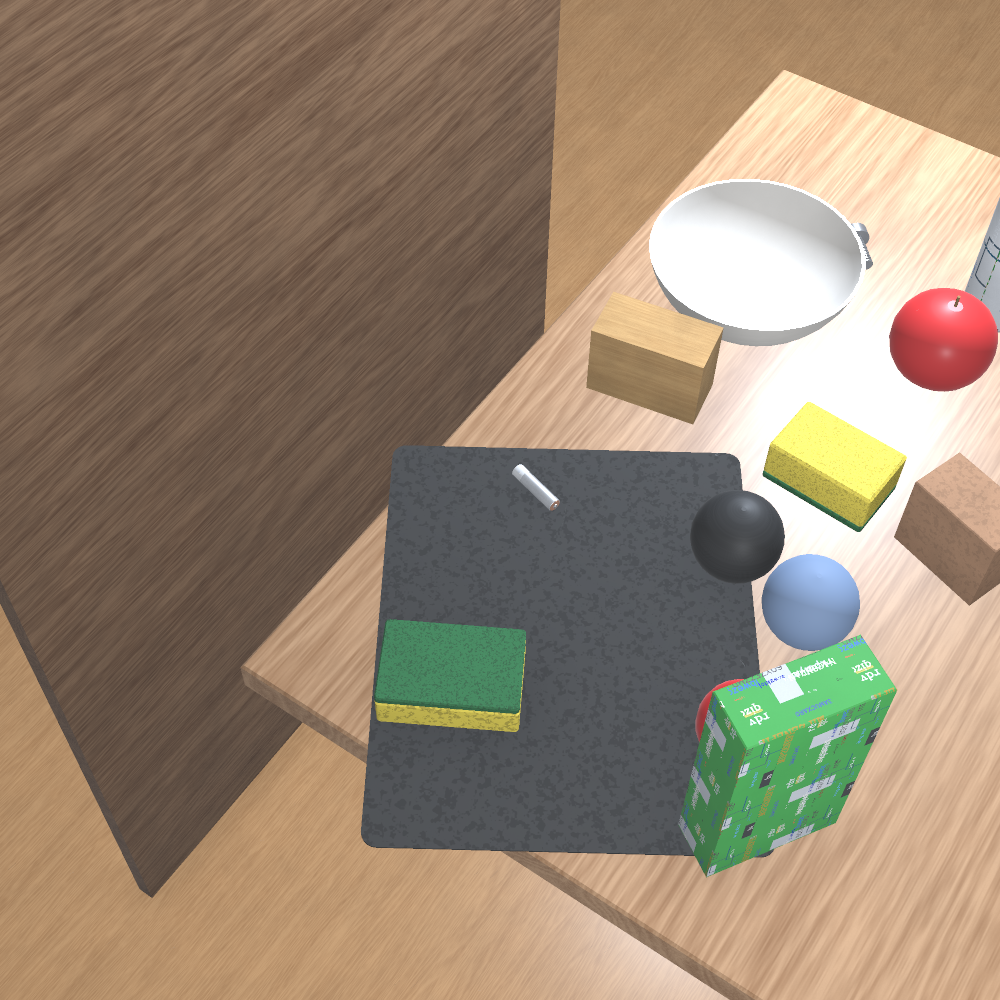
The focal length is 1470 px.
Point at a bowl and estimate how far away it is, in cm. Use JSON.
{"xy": [756, 260], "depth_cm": 125.4}
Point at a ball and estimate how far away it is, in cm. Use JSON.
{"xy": [737, 536], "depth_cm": 101.5}
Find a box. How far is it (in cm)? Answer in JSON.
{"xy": [955, 527], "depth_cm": 102.5}
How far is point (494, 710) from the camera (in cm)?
96.7
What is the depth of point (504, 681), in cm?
97.8
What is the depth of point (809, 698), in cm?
80.8
